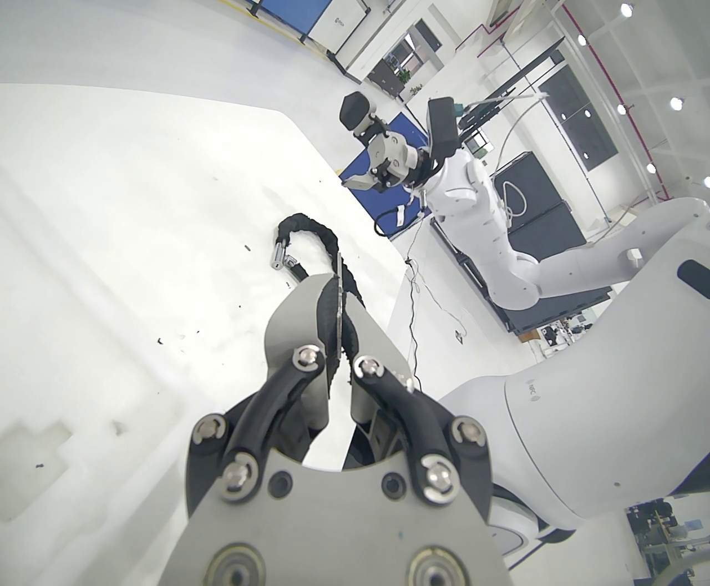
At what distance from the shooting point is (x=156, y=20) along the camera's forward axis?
1610 millimetres

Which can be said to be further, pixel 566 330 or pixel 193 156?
pixel 566 330

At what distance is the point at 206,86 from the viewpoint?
5.470 ft

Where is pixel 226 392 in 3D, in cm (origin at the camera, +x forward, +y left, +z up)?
(27.2, 11.7, -9.9)

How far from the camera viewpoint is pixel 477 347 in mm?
3044

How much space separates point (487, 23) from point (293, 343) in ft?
22.957

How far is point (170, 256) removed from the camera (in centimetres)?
30.2

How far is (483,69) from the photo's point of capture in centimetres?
465.2

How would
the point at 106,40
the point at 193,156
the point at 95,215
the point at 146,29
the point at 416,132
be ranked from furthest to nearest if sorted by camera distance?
the point at 146,29 → the point at 106,40 → the point at 416,132 → the point at 193,156 → the point at 95,215

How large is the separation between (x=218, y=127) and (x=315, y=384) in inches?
23.02

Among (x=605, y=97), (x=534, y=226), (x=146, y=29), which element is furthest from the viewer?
(x=605, y=97)

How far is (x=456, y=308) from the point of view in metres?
3.193

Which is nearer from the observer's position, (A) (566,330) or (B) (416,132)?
(B) (416,132)

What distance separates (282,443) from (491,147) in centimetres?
602.2

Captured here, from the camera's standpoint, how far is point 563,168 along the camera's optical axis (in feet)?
14.872

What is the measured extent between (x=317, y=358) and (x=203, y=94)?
216.0 cm

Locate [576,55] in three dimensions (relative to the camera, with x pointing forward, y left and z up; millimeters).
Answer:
(3810, -3855, 3937)

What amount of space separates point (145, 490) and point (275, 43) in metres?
4.623

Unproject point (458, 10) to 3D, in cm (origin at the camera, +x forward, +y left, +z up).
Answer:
(436.8, -215.4, 518.6)

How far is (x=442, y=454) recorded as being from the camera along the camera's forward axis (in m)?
0.065

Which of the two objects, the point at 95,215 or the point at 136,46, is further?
the point at 136,46

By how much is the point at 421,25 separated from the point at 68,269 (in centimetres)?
697.0

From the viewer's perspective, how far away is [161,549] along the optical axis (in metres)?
0.176
